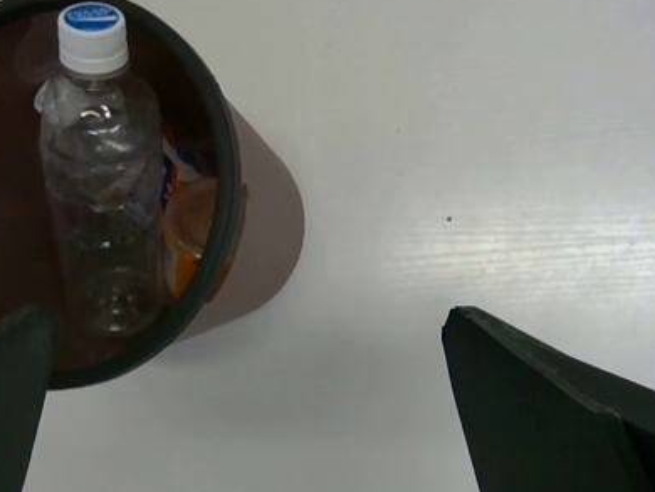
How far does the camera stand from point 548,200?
1.654ft

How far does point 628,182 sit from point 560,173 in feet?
0.153

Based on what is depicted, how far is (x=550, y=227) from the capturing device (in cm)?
50.3

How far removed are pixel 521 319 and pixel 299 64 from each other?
264 mm

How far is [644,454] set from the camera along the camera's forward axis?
0.260ft

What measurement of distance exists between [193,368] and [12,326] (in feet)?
1.403

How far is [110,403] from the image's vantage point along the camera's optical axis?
0.550 meters

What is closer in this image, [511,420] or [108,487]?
[511,420]

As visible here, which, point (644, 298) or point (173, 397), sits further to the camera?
point (173, 397)

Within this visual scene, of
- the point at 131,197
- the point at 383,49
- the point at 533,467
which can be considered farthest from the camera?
the point at 383,49

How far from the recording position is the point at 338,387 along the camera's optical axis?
521 millimetres

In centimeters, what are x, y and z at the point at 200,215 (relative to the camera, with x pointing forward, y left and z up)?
(36.1, 7.1, 1.7)

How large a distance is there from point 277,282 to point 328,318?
0.167 ft

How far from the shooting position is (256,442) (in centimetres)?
52.8

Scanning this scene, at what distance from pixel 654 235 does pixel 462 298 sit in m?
0.139

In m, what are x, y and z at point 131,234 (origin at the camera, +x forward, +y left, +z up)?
(0.327, 0.099, 0.006)

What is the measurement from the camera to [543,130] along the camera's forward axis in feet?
1.665

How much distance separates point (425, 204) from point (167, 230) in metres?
0.232

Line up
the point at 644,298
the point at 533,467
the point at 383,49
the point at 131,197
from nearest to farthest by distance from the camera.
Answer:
the point at 533,467 < the point at 131,197 < the point at 644,298 < the point at 383,49

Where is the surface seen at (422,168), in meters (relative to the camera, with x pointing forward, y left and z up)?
(0.520, -0.072, 0.060)

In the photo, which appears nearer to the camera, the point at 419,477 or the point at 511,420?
the point at 511,420

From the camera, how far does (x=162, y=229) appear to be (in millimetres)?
349

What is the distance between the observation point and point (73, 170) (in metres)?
0.297
